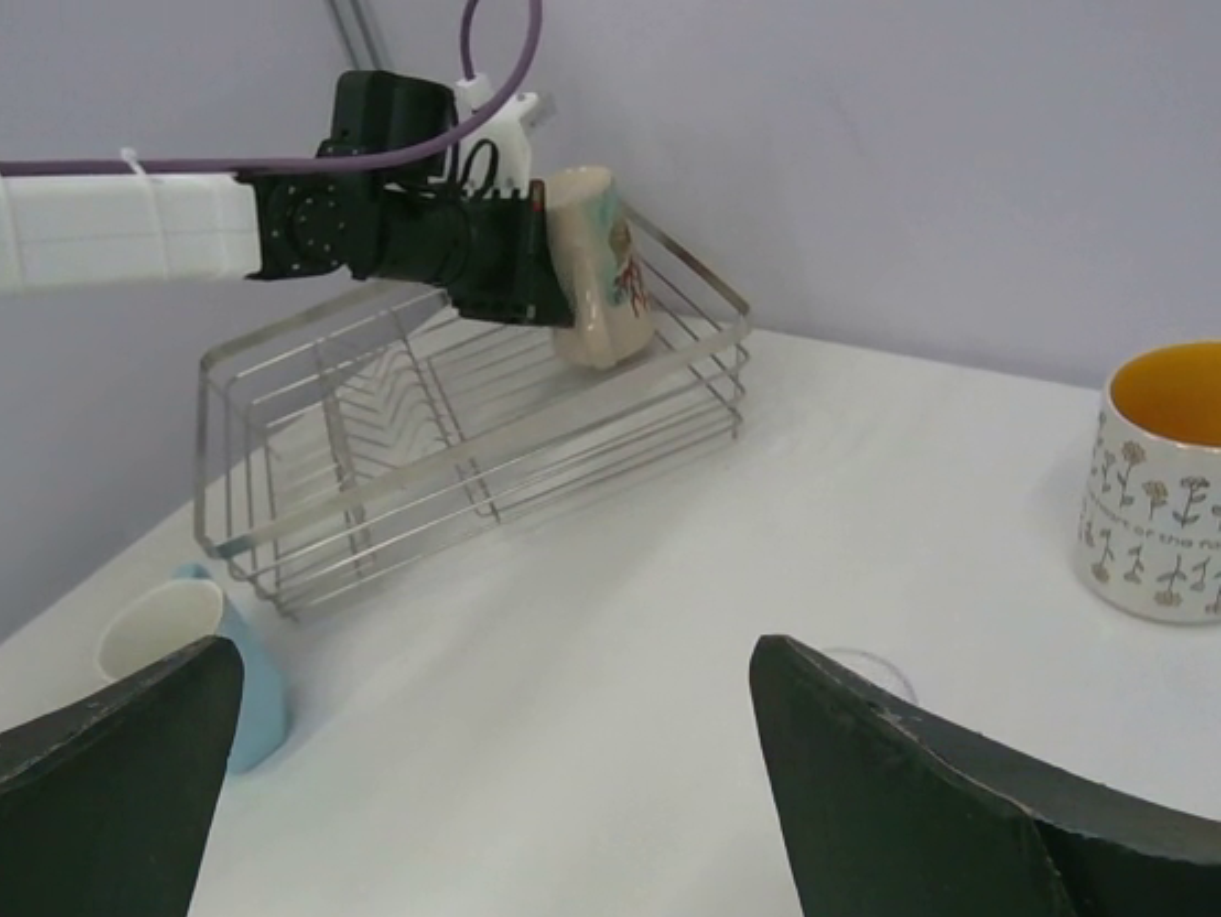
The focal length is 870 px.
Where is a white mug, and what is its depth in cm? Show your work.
Location: (1149, 519)
Edges: (1148, 355), (1148, 616)
Size in the image = 616 − 355 = 261 px
Actual size ≈ 13.2 cm
Distance = focal length × actual size ÷ size in the image = 870 × 13.2 ÷ 261 = 44.0 cm
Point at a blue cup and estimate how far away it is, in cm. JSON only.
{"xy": [190, 607], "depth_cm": 52.9}
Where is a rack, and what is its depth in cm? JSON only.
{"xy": [380, 428], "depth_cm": 81.6}
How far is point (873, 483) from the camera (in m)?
0.578
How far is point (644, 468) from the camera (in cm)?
65.9
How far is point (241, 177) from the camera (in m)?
0.459
